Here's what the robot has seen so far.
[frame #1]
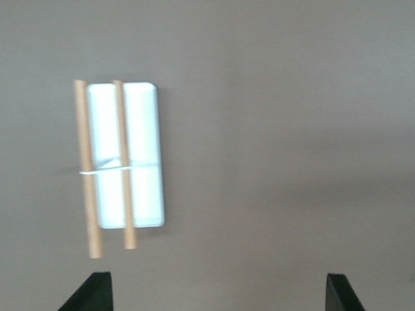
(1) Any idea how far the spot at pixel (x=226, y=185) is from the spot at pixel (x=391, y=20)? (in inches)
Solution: 15.4 inches
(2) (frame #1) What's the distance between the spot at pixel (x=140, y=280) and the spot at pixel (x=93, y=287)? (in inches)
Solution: 21.2 inches
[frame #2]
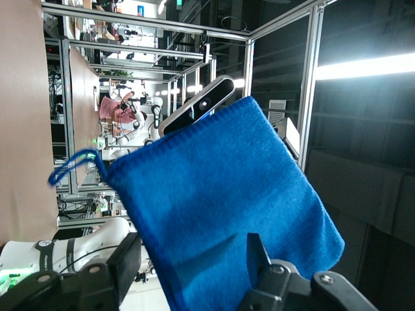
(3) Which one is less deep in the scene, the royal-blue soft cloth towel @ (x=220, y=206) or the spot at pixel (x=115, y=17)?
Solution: the royal-blue soft cloth towel @ (x=220, y=206)
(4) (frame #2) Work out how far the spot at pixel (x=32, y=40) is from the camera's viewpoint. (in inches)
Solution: 45.3 inches
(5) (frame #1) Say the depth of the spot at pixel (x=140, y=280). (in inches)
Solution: 25.4 inches
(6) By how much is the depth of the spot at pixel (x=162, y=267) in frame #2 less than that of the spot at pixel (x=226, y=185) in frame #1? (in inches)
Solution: 18.9 inches
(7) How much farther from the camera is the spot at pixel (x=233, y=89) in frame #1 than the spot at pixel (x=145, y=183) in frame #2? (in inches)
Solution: 17.8 inches
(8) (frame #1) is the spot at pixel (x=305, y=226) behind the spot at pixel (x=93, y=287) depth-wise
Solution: yep
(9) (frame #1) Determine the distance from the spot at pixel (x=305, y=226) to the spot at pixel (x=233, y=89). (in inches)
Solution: 10.6 inches
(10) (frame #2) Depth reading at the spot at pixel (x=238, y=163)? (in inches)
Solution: 7.0 inches
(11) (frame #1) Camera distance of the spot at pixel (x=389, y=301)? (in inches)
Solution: 24.9 inches
